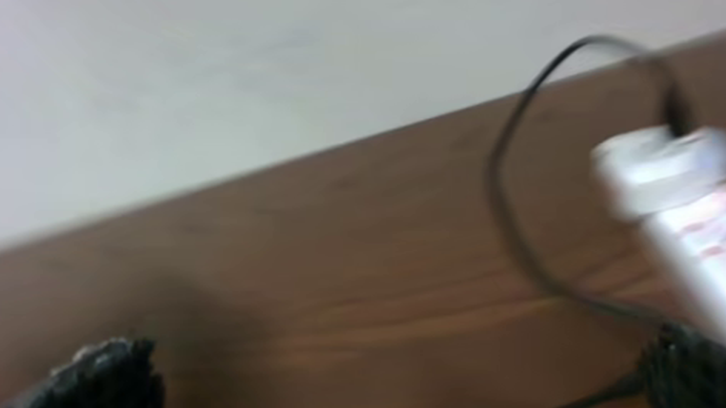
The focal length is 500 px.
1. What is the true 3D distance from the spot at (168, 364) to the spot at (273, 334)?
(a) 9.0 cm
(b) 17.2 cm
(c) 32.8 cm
(a)
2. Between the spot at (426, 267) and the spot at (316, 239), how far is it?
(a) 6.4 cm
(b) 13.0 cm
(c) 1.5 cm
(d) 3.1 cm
(b)
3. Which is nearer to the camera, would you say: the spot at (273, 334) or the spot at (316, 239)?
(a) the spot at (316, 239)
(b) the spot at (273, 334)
(b)
